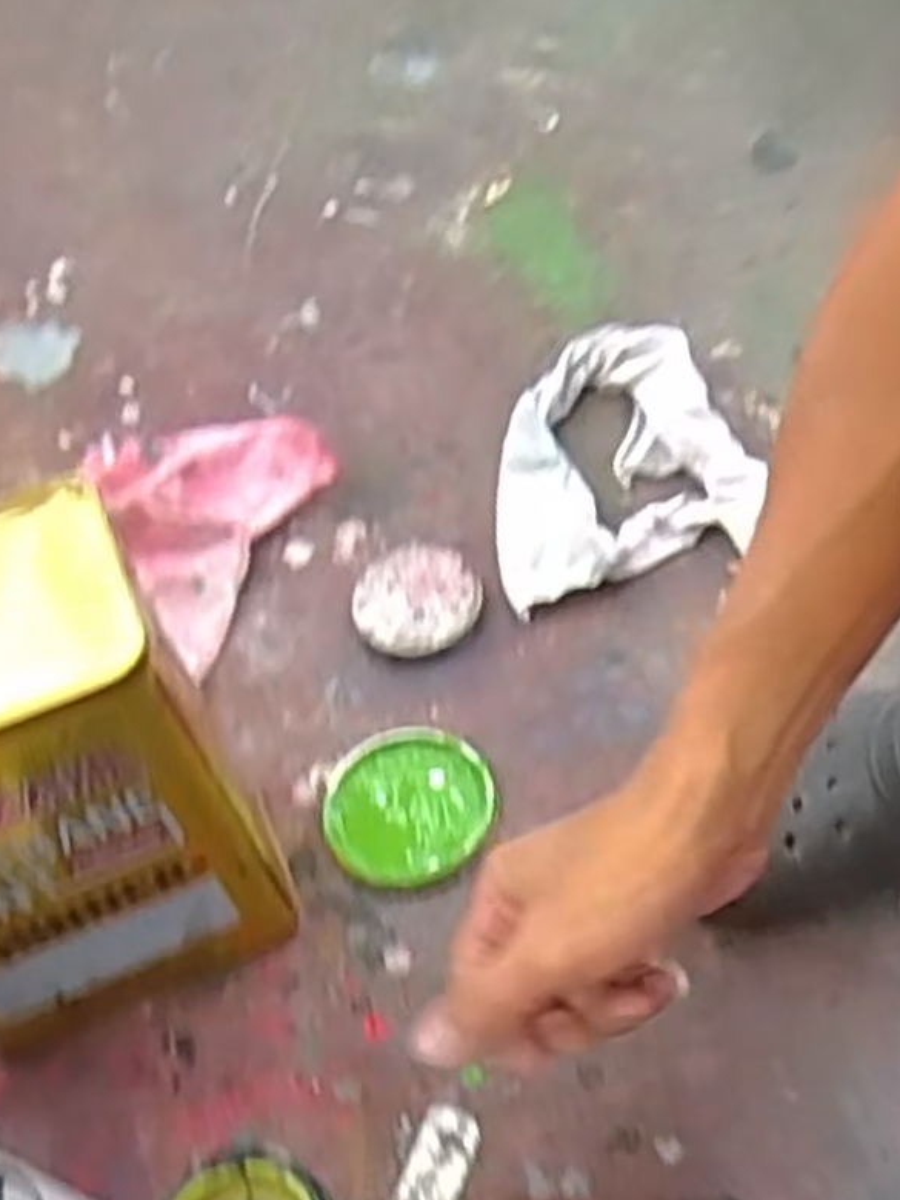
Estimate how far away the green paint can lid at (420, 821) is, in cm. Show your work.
Endpoints: (318, 810), (500, 810)
Actual size ~ 9.9 cm
Size in the image = 500 - 318 = 182 px
Focal length ~ 1230 px
Depth = focal length * actual size / size in the image = 1230 * 9.9 / 182 = 66.9 cm
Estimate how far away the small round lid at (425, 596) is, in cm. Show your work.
Endpoints: (349, 603), (485, 603)
Actual size ~ 8.3 cm
Size in the image = 485 - 349 = 136 px
Depth = focal length * actual size / size in the image = 1230 * 8.3 / 136 = 75.1 cm
